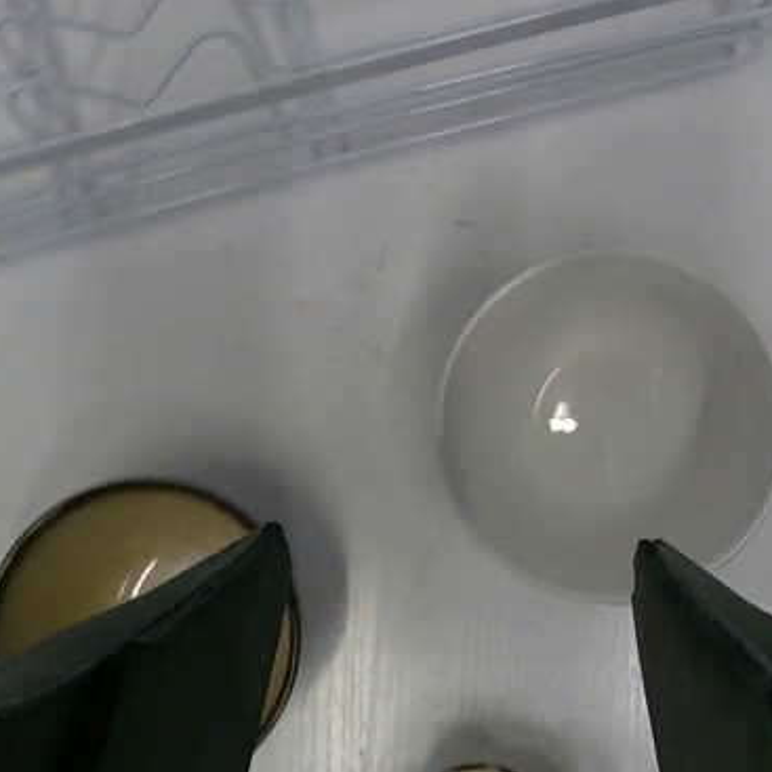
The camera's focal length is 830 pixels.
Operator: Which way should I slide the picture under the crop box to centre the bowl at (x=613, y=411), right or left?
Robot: Left.
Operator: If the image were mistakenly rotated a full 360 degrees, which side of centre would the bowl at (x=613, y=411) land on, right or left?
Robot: Right.
